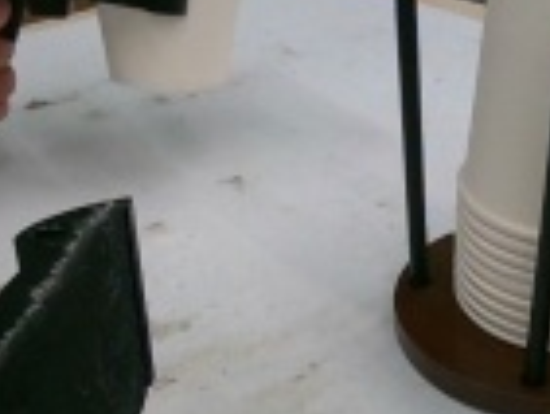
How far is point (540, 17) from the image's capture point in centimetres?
22.1

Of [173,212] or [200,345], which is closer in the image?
[200,345]

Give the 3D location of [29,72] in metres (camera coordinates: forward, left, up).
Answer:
(0.574, 0.154, 0.084)

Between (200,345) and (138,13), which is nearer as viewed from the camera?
(200,345)

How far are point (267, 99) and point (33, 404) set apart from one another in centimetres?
42.5

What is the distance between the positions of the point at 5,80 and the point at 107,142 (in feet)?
0.215

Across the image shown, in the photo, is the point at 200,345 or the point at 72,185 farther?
the point at 72,185

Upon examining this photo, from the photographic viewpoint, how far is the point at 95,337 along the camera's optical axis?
9.5 cm

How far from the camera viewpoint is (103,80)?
21.59 inches

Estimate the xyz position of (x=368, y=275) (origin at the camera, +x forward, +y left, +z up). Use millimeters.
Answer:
(330, -37, -27)

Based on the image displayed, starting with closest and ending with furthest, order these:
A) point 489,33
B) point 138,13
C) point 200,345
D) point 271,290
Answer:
point 489,33
point 200,345
point 271,290
point 138,13

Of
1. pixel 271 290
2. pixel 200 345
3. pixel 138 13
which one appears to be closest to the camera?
pixel 200 345

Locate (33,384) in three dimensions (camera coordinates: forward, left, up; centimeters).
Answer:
(7.9, 2.2, -1.6)

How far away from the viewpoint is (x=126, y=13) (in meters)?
0.380

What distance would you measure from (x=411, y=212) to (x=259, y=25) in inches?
14.05

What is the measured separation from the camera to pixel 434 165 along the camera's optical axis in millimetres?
405

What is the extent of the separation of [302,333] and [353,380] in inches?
1.25

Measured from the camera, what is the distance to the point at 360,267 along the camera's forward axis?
336 millimetres

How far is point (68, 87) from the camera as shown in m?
0.540

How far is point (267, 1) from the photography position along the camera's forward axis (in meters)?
0.665

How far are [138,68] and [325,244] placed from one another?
116mm

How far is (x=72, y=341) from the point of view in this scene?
8.9 cm

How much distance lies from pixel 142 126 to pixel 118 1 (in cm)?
11.9
